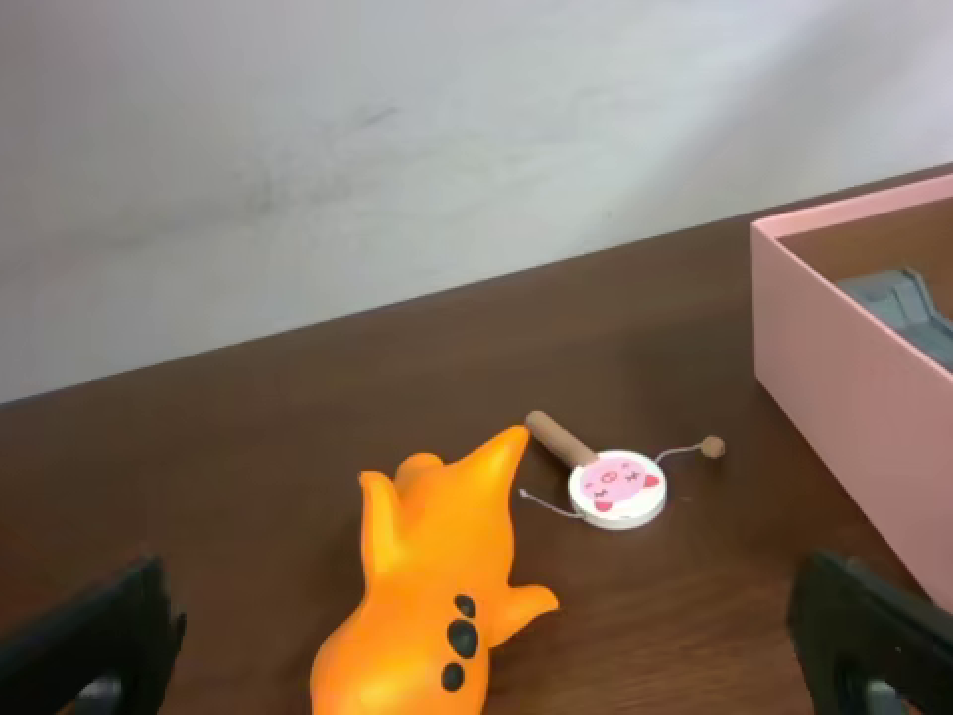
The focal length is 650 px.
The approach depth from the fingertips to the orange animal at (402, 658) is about 76 millimetres.
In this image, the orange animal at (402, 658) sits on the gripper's left.
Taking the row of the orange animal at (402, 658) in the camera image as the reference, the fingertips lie above it.
